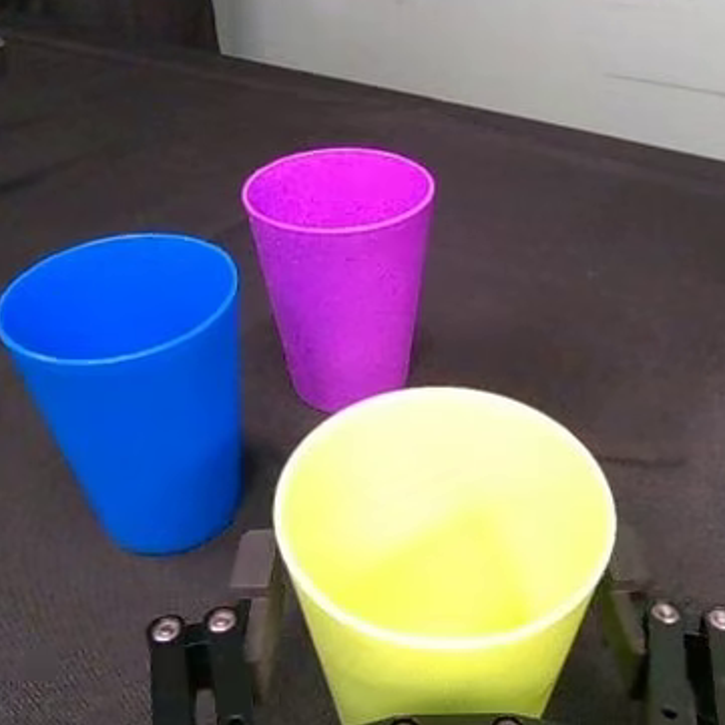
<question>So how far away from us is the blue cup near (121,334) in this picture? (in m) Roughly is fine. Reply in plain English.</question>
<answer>The camera is separated from the blue cup near (121,334) by 0.25 m.</answer>
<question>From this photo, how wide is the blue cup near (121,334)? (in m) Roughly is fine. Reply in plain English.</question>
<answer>From the image, the width of the blue cup near (121,334) is estimated at 0.05 m.</answer>
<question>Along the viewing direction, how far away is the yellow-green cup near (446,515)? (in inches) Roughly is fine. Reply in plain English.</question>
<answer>From where the picture was taken, the yellow-green cup near (446,515) is about 7 in away.</answer>
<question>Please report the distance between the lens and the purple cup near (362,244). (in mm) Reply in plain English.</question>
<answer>The purple cup near (362,244) lies at roughly 240 mm from the camera.</answer>
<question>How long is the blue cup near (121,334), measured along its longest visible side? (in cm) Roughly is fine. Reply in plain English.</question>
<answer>In real life, the blue cup near (121,334) is about 9 cm long.</answer>
